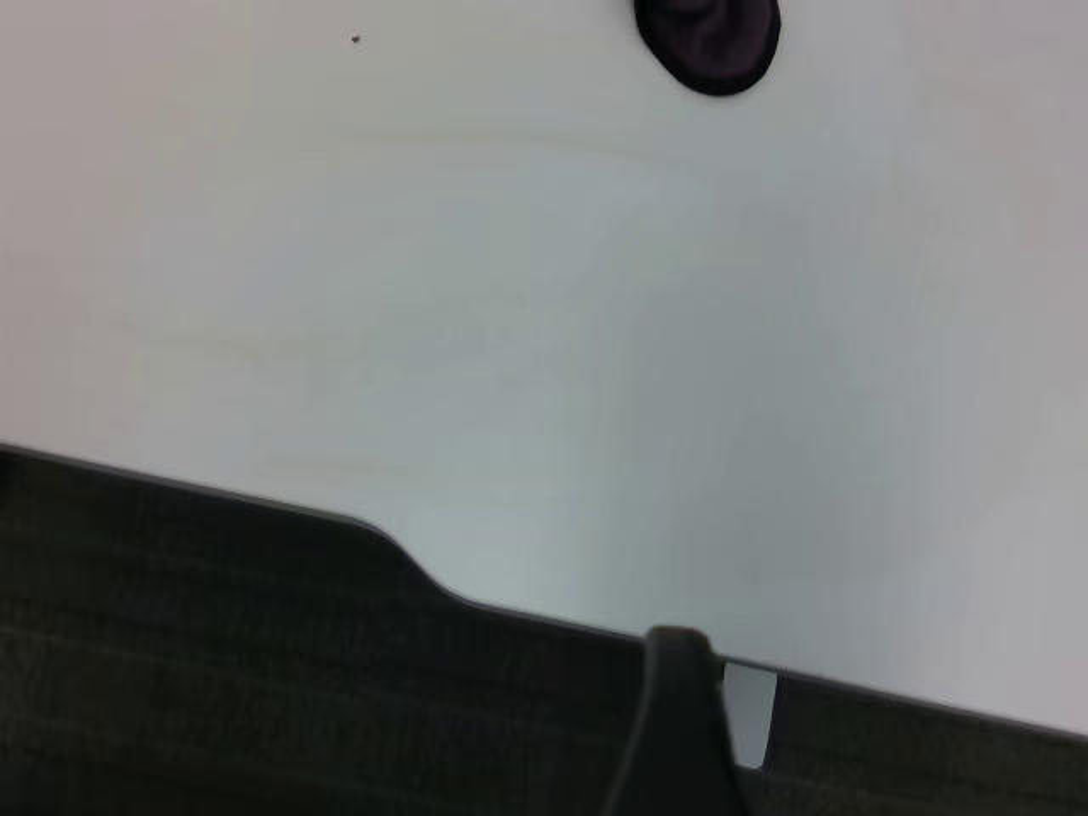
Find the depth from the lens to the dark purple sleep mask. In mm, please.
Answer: 525 mm
